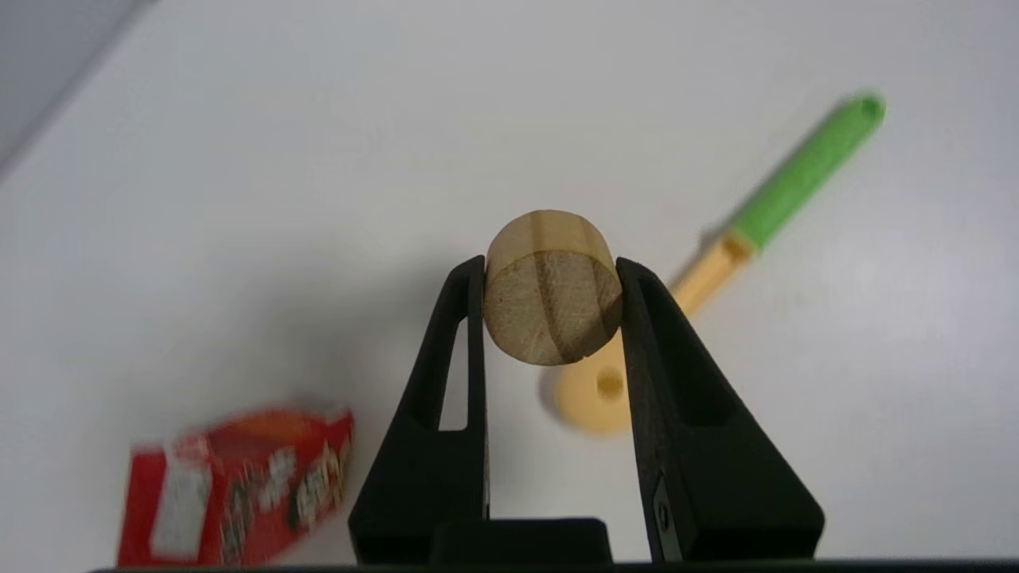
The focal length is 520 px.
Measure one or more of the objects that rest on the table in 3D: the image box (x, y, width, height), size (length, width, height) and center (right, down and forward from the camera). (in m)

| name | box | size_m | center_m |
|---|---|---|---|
| red snack packet | [117, 407, 236, 160] | [0.042, 0.037, 0.085] | [-0.092, 0.071, 0.193] |

